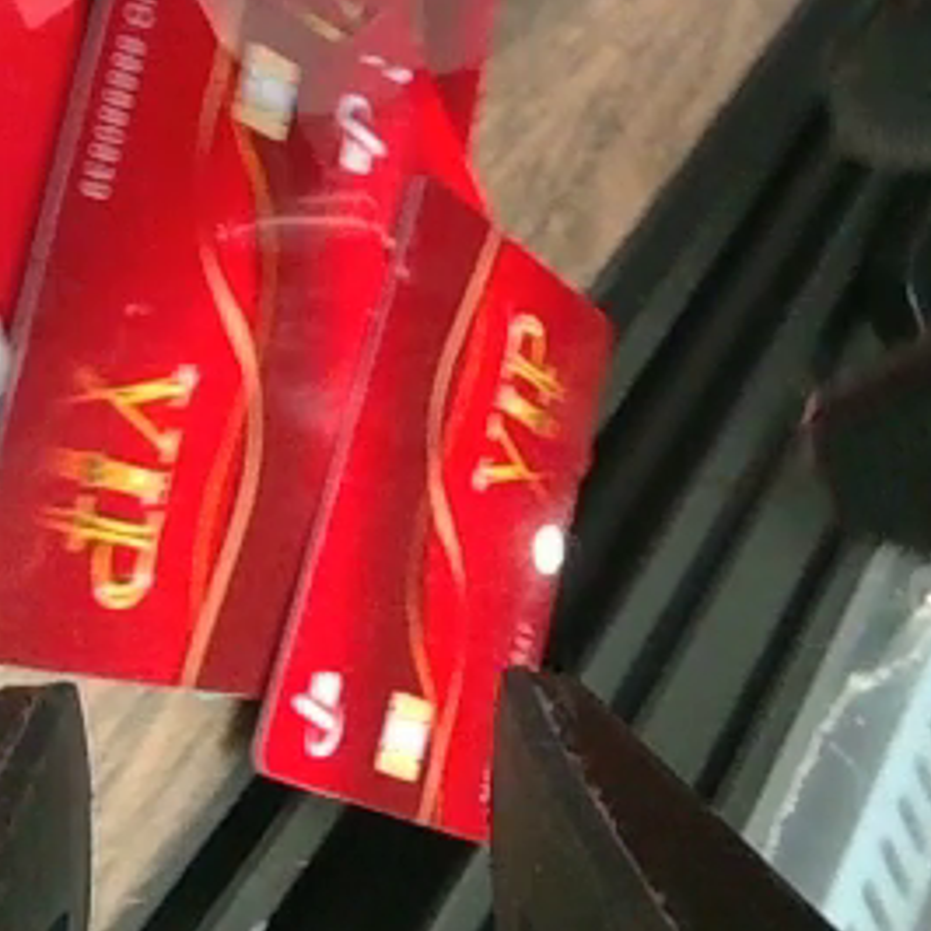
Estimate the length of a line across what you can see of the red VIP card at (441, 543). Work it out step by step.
True size ≈ 8.5 cm
Opposite edges: (365, 804), (526, 253)
Size in pixels = √((526 - 365)² + (804 - 253)²) = 574 px
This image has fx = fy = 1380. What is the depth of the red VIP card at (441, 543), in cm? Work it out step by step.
Depth = focal length · true size / size in pixels = 1380 · 8.5 / 574 = 20.4 cm
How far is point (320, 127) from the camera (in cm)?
18.5
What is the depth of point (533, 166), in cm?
22.1
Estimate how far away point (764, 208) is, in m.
0.273
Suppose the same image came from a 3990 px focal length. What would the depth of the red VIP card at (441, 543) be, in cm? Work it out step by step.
Depth = focal length · true size / size in pixels = 3990 · 8.5 / 574 = 59.1 cm
